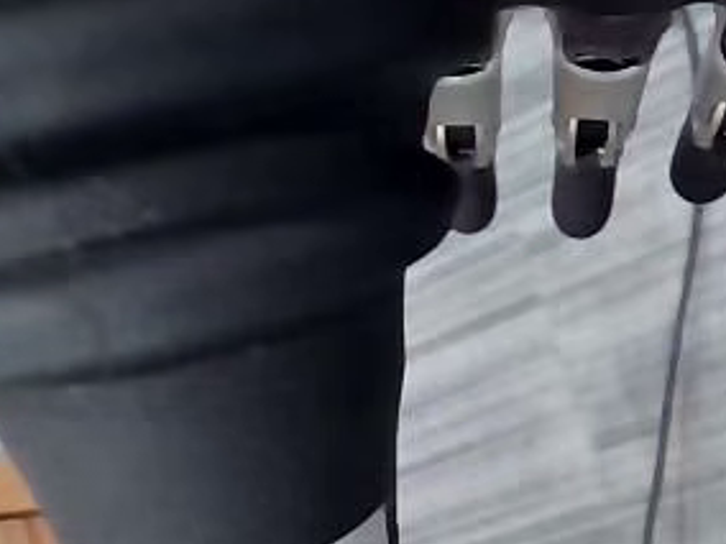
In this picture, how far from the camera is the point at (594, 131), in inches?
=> 6.4 in
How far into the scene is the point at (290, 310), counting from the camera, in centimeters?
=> 5.4 cm
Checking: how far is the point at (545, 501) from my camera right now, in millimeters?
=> 603 mm
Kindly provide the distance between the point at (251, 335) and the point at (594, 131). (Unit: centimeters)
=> 12.6 cm
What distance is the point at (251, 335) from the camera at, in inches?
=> 2.1 in
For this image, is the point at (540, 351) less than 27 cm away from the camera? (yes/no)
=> No
